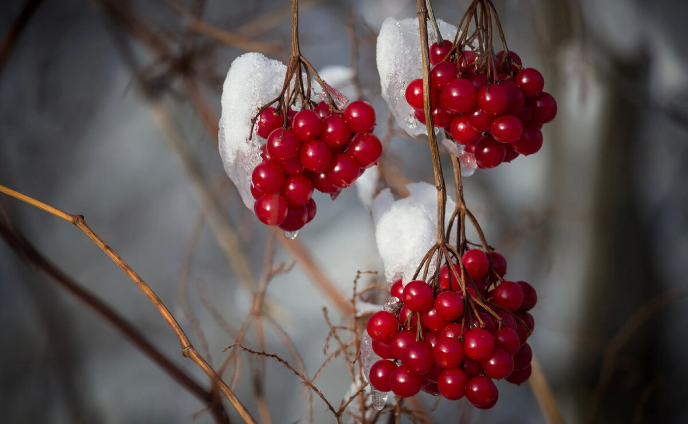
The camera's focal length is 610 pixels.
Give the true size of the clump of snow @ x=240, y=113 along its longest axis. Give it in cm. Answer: 4.6 cm
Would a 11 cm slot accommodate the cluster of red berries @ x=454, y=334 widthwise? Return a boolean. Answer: True
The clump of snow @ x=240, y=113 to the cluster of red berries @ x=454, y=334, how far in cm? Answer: 9.0 cm
